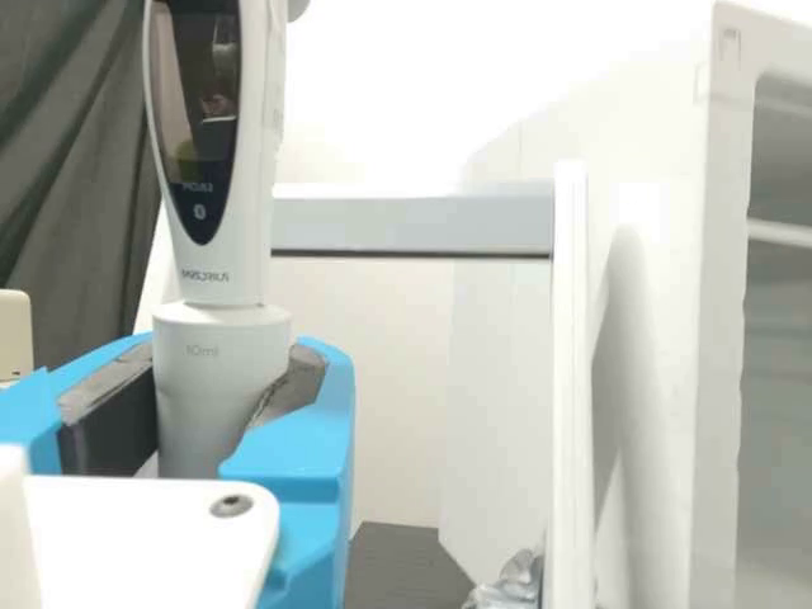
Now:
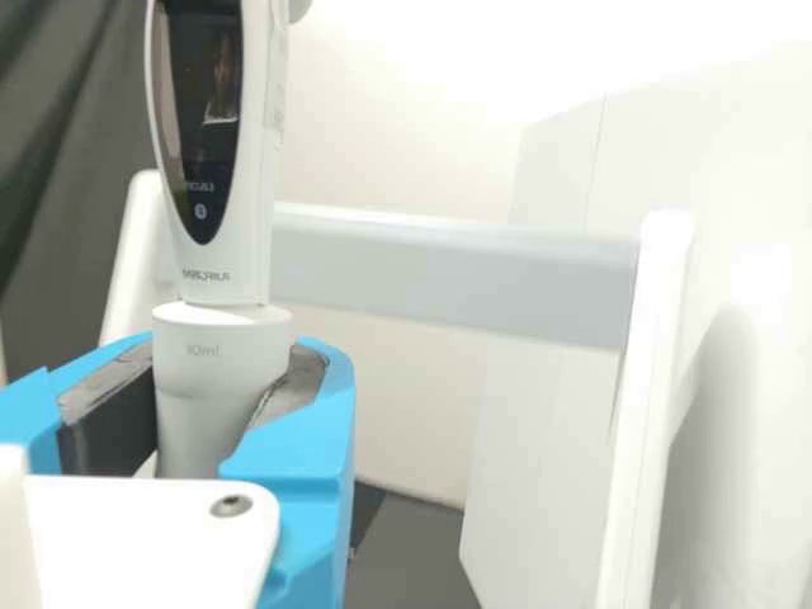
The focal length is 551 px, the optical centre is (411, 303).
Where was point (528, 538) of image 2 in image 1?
[502, 484]
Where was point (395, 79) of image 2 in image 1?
[345, 158]
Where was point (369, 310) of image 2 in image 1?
[362, 253]
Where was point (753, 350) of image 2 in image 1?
[641, 250]
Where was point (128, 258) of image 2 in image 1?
[162, 235]
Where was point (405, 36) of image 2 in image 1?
[352, 123]
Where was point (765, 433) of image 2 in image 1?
[657, 301]
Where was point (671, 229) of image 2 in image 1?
[573, 168]
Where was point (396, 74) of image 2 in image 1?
[346, 154]
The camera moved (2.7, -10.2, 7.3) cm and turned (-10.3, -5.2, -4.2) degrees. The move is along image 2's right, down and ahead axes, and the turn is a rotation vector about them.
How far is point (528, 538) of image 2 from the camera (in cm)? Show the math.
In image 1: (502, 484)
Lens distortion: small
Corrected for the turn = (502, 484) rotated by (10.3, 5.2, 4.2) degrees = (540, 389)
Parallax in y = 389 − 538 = -149 px
Pixels from centre = 389 − 303 = 86 px
Depth = (focal length × move down − pixels from centre × move ahead) ÷ parallax = (551 × (-10.2) − 86 × 7.3) ÷ (-149) = (-5620.2 − 627.8) ÷ (-149) = -6248 ÷ (-149) = 41.9 cm
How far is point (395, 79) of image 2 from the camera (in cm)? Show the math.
In image 1: (345, 158)
Lens distortion: small
Corrected for the turn = (345, 158) rotated by (10.3, 5.2, 4.2) degrees = (408, 44)
Parallax in y = 44 − 79 = -35 px
Pixels from centre = 44 − 303 = -259 px
Depth = (focal length × move down − pixels from centre × move ahead) ÷ parallax = (551 × (-10.2) − (-259) × 7.3) ÷ (-35) = (-5620.2 − (-1890.7)) ÷ (-35) = -3729.5 ÷ (-35) = 106.6 cm
